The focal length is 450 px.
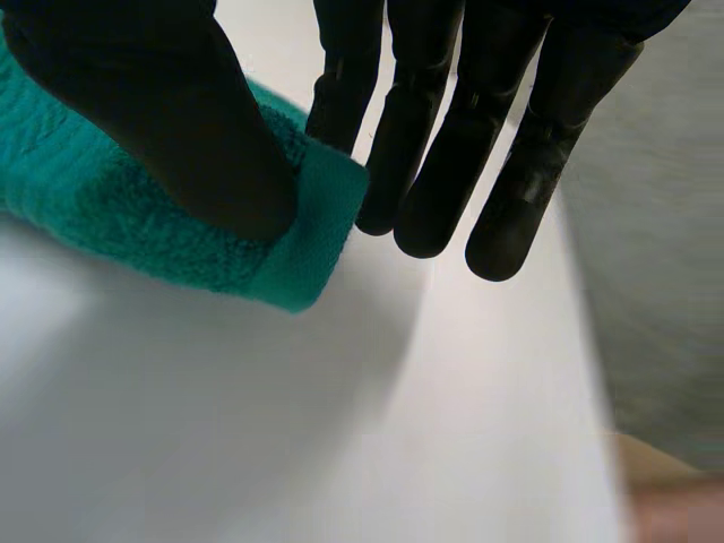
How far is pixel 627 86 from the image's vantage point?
0.555m

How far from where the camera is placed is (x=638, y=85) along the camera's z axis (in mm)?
551

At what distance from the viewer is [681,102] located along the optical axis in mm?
541

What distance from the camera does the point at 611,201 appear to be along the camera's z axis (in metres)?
0.641

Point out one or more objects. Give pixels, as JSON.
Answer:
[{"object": "towel", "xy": [103, 216]}]

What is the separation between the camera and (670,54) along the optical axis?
524 millimetres

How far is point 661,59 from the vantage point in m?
0.530
